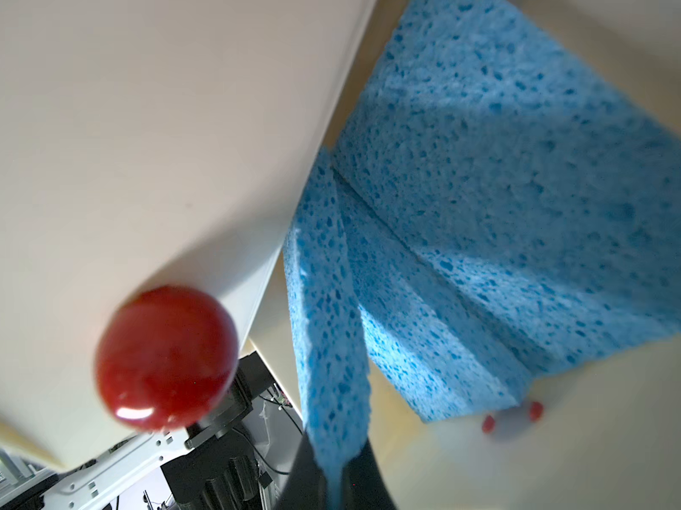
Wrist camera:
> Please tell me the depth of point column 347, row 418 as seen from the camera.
68 mm.
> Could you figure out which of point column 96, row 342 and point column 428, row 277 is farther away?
Point column 428, row 277.
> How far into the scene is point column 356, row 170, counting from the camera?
123 mm.
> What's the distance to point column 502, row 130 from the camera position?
82 mm.
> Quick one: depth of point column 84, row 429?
94 mm.
